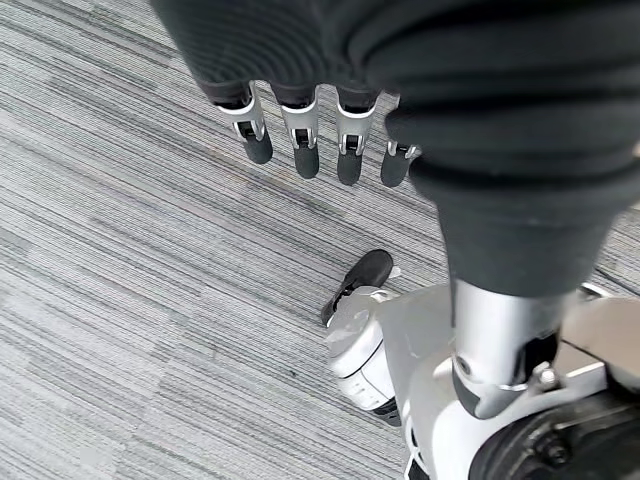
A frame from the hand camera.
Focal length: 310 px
Which is farther from the spot the photo was taken from, the spot at (430,433) or the spot at (379,225)?
Answer:
The spot at (379,225)
Tell me how far into the scene the spot at (191,140) sits, measured from the camera.
Answer:
659 millimeters
farther from camera: the spot at (193,182) or the spot at (358,375)?
Answer:
The spot at (193,182)
How much further from the camera does the spot at (232,167) appear to be than the spot at (360,76)?
Answer:
594 millimeters
Straight-line distance, the spot at (191,140) to the spot at (193,182)?
Answer:
90 millimeters
